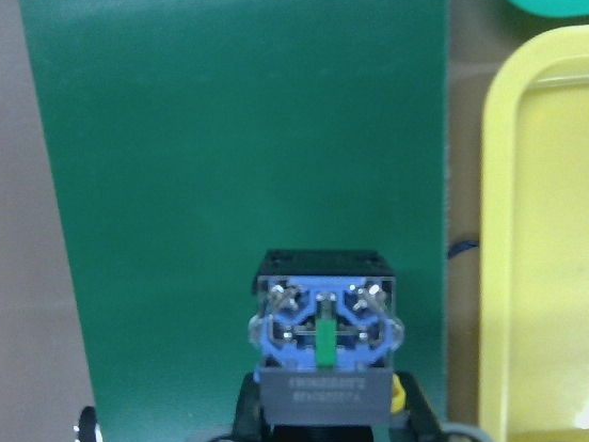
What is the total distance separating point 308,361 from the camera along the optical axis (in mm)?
129

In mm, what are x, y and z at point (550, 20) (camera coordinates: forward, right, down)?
(237, 123, -97)

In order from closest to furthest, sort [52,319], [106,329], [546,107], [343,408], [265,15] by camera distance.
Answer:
[343,408] → [265,15] → [106,329] → [546,107] → [52,319]

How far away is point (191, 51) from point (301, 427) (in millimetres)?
128

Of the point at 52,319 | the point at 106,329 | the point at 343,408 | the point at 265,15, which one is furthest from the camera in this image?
the point at 52,319

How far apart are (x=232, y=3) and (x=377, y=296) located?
0.112 m

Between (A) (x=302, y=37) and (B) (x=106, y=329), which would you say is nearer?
(A) (x=302, y=37)

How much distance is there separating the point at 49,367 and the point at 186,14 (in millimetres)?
220

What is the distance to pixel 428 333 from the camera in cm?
20.1

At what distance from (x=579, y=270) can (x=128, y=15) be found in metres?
0.255

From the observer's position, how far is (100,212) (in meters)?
0.188

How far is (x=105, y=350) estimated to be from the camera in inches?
7.94

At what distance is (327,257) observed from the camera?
0.493 feet

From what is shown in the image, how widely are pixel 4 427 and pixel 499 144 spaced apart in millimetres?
319

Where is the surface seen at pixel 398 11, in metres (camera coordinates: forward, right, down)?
(0.172, 0.036, -0.073)

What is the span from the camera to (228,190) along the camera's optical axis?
18.7cm

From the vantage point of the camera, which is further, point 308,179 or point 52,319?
point 52,319

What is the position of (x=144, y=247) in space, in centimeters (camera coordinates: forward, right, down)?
(19.2, -5.8, 1.0)

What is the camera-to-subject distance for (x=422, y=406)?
5.25 inches

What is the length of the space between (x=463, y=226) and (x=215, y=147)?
149mm

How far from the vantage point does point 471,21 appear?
0.784 ft

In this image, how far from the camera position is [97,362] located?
0.666 ft

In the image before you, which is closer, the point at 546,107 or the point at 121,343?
the point at 121,343
